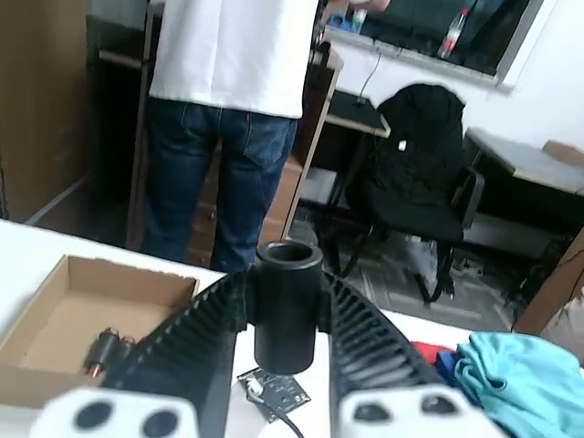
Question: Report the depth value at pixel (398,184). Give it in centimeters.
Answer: 193.1 cm

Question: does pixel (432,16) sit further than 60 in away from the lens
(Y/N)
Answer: Y

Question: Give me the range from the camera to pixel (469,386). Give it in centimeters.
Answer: 46.2 cm

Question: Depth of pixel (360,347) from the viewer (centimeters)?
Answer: 9.7 cm

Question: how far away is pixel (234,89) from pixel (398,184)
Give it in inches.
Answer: 49.4 in

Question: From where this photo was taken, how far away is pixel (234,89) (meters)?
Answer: 0.829 m

